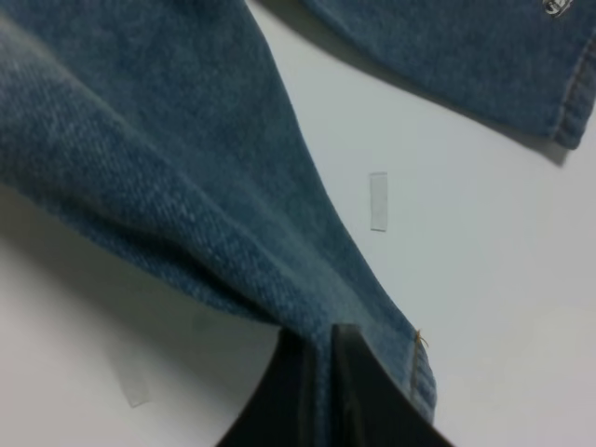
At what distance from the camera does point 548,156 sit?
328 millimetres

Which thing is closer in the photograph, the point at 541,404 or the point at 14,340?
the point at 14,340

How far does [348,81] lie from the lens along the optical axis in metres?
0.28

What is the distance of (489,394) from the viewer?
31.2cm

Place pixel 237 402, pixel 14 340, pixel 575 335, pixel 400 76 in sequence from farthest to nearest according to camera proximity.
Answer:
1. pixel 575 335
2. pixel 400 76
3. pixel 237 402
4. pixel 14 340

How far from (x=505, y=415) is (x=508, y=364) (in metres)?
0.03

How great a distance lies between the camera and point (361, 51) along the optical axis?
28.6 cm

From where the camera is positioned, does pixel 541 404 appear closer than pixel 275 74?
No

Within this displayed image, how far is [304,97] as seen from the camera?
10.87 inches

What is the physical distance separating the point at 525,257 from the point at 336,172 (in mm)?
124

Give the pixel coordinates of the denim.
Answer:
(169, 140)

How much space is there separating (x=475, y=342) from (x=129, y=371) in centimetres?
18.0

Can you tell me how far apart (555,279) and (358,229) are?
0.421 ft

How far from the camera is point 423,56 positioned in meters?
0.29

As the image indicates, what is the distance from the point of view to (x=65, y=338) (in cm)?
23.7

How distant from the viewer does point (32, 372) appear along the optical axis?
23.3cm

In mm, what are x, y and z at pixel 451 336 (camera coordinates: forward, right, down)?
(304, 80, 60)

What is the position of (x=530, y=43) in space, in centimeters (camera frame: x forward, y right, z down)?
(31.2, 12.5, -9.8)
